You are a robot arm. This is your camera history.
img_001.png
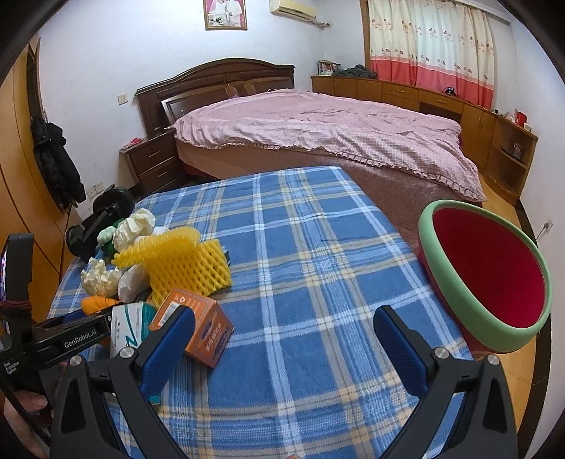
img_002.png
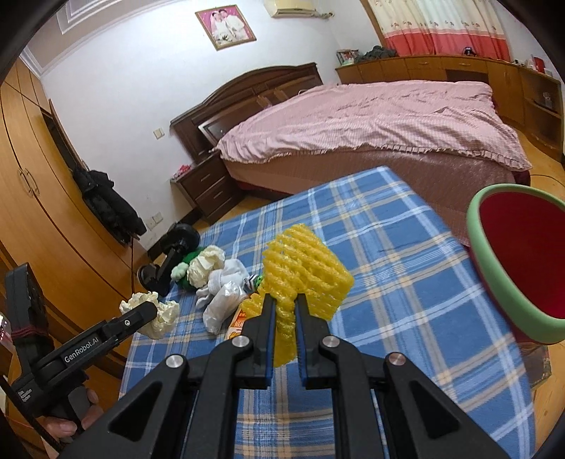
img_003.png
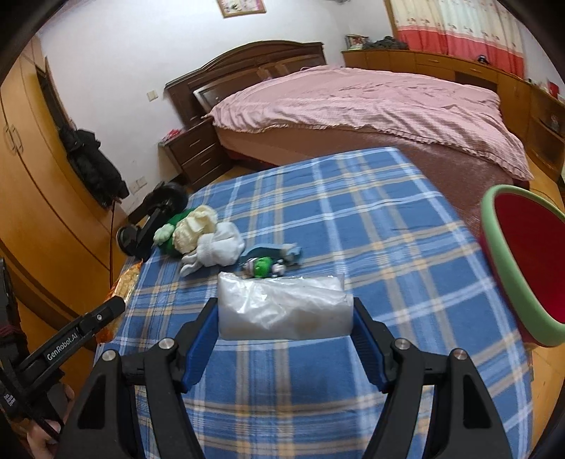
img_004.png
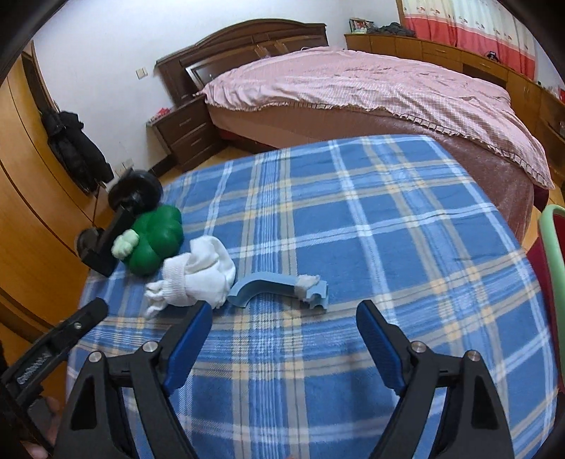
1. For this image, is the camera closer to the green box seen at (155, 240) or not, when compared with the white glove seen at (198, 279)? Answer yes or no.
No.
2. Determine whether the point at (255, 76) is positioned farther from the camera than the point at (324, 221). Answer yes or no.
Yes.
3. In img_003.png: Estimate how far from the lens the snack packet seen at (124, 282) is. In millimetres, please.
179
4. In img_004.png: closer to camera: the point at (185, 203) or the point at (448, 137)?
point at (185, 203)
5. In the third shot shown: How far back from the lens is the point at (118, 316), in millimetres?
157
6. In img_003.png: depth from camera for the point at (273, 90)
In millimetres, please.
1447
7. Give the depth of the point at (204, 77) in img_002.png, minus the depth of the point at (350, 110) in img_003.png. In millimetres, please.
833
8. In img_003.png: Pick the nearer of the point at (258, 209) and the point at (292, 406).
point at (292, 406)
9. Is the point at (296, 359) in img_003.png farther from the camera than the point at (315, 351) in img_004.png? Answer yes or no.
Yes.
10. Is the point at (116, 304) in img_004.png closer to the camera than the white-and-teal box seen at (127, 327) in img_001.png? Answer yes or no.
No.
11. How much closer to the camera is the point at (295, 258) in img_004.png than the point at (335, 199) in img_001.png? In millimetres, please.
140
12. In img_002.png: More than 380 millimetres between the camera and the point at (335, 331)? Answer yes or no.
No.
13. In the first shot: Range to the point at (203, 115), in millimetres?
1446
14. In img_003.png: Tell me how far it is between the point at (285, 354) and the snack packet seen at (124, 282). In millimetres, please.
177
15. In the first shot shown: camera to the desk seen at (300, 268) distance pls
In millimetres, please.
226
